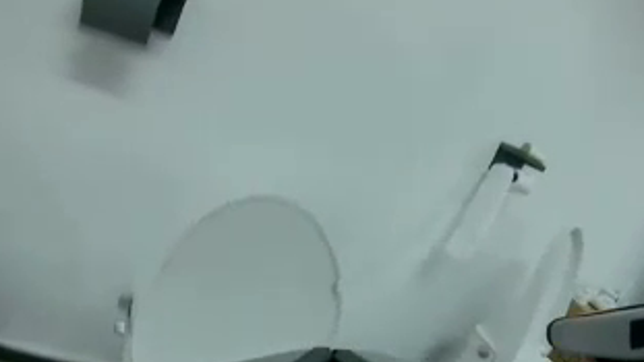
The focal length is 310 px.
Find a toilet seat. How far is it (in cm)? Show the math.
Location: (249, 284)
Edges: (133, 307), (337, 260)
Size in the image = sqrt((337 - 133)**2 + (307 - 260)**2) = 209 px
True size ~ 33.6 cm
Distance from the camera = focal length * true size / size in the image = 310 * 33.6 / 209 = 49.8 cm
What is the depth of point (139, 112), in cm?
56.5
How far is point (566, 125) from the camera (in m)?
1.002
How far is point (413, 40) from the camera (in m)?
0.693
